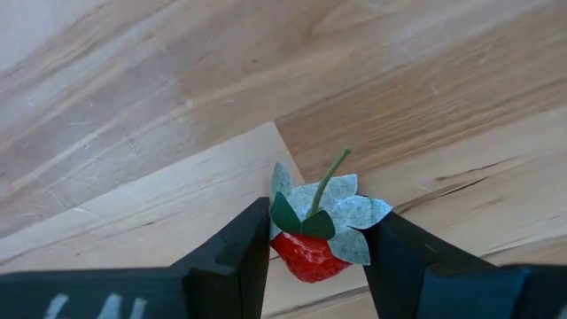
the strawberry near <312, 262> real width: 2.1 cm
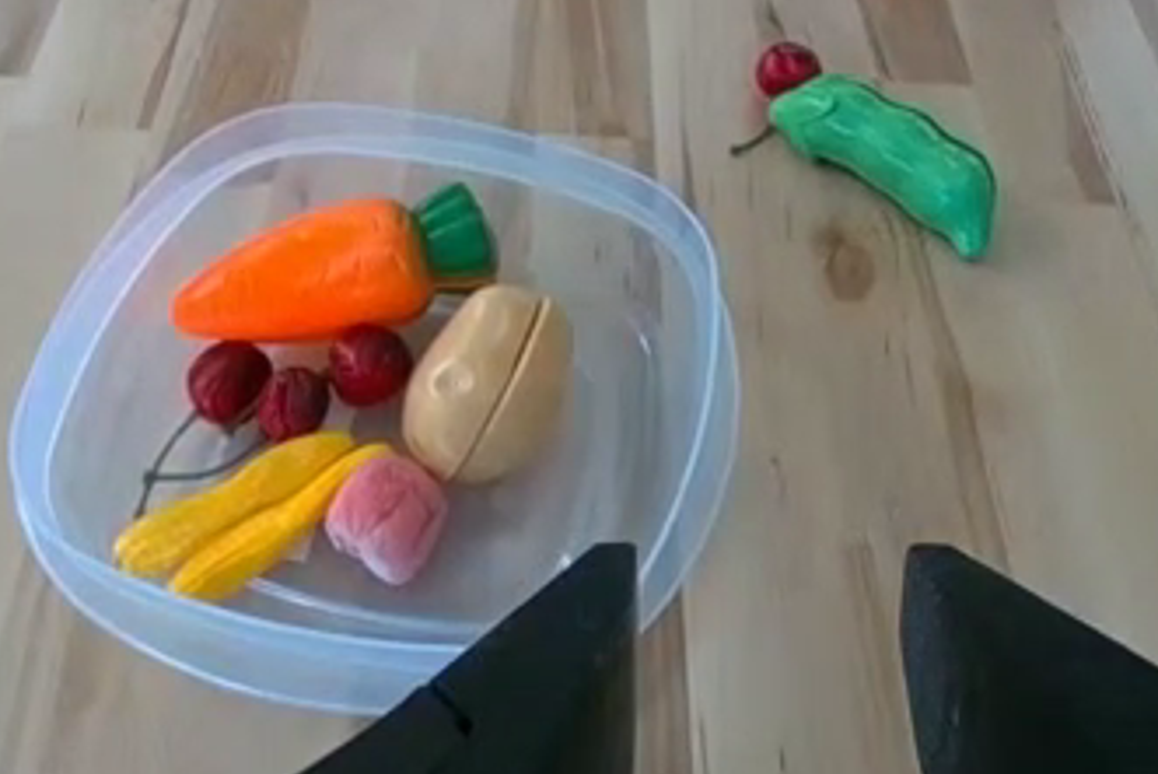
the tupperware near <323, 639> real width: 20.7 cm
